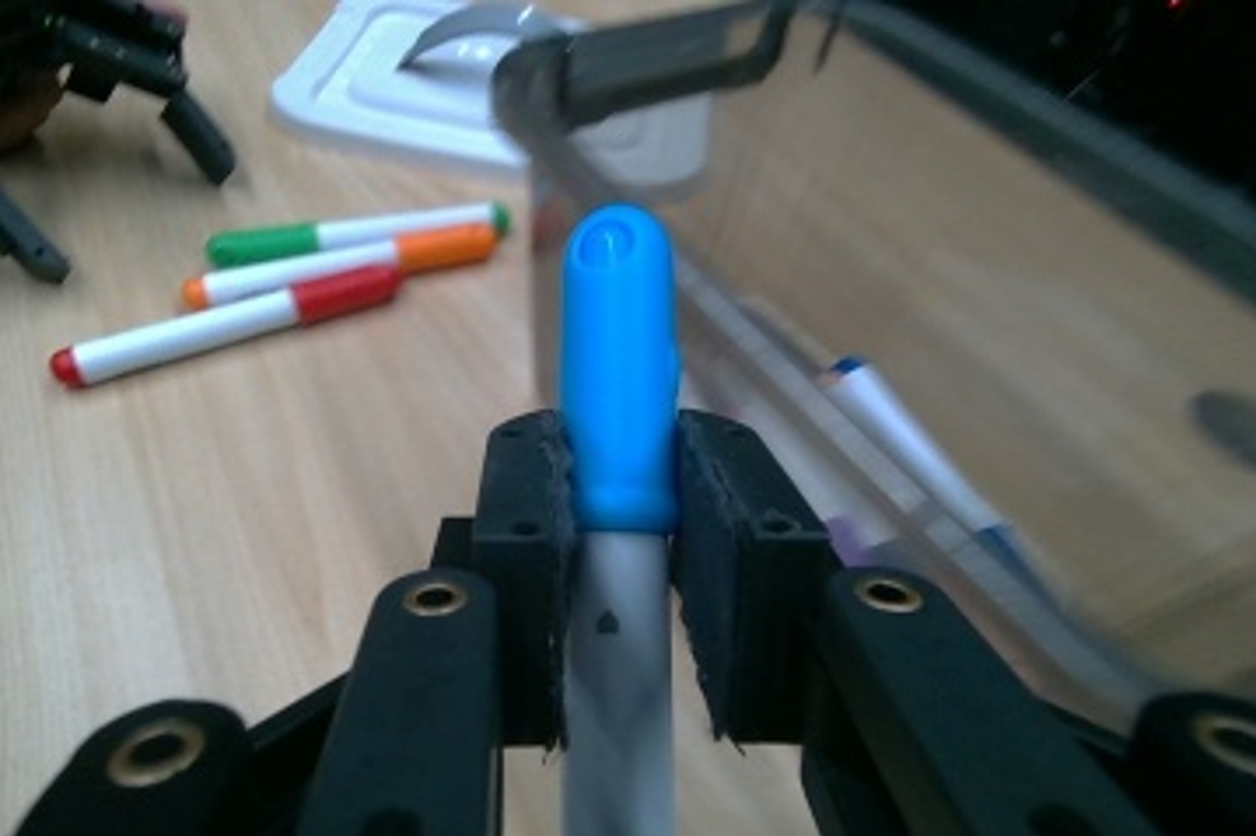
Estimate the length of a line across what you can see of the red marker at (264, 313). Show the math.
Real span: about 13.5 cm
Endpoints: (52, 373), (400, 276)
Span in pixels = sqrt((400 - 52)^2 + (373 - 276)^2) = 361 px
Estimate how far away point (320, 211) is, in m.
0.368
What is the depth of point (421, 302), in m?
0.336
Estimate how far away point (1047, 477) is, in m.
0.276
